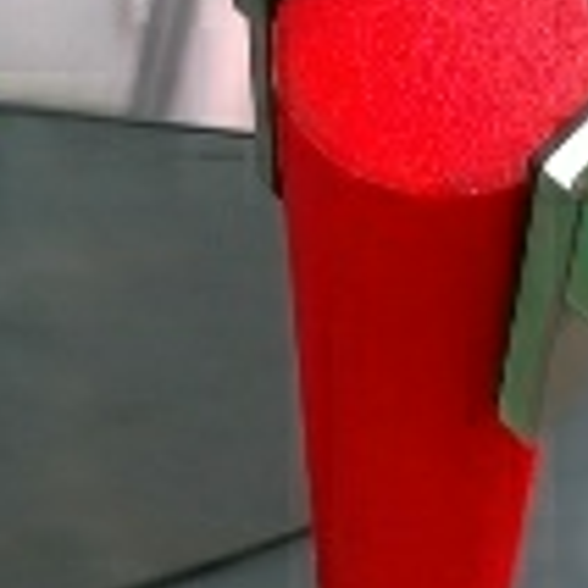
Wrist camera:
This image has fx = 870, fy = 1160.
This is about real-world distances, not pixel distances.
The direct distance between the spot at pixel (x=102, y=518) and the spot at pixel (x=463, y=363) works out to 16 inches.
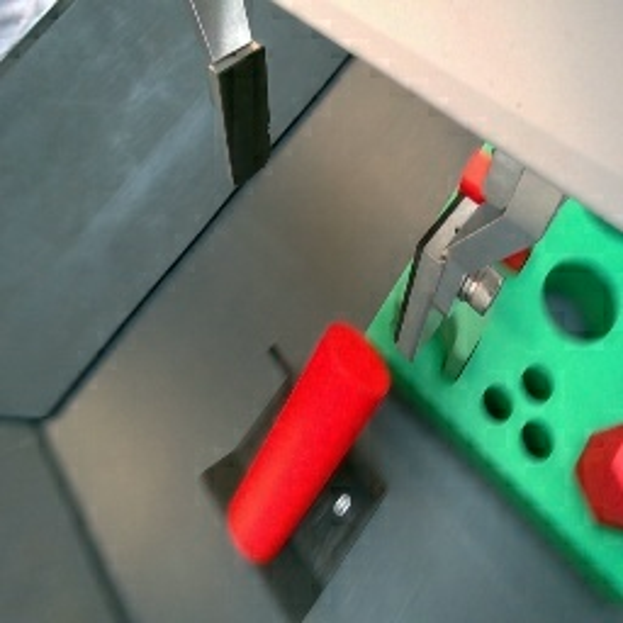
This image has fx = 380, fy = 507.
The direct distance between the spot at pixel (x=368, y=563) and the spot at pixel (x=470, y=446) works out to 4 inches.
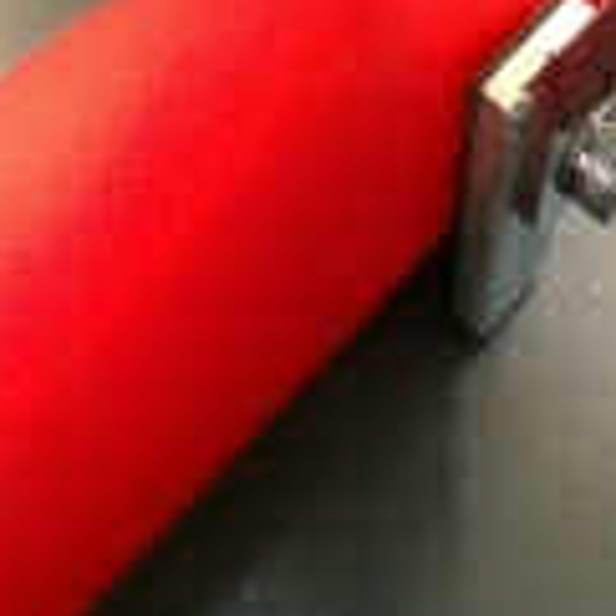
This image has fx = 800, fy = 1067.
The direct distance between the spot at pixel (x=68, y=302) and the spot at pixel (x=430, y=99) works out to 2 inches.
